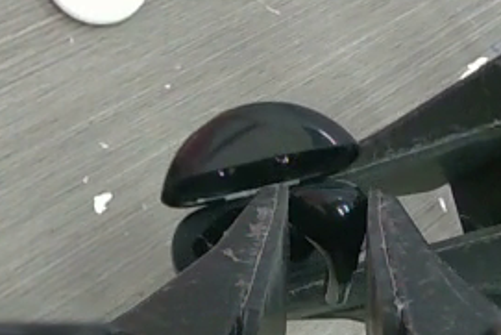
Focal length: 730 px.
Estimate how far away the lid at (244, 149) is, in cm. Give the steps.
Real size ≈ 4.0 cm
Edges: (169, 167), (340, 127)
Size in pixels = √((340 − 169)² + (167 − 127)²) = 176 px
Depth = focal length × real size / size in pixels = 730 × 4.0 / 176 = 16.6 cm
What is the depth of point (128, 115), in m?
0.353
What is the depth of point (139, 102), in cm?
35.7
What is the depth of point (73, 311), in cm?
31.4
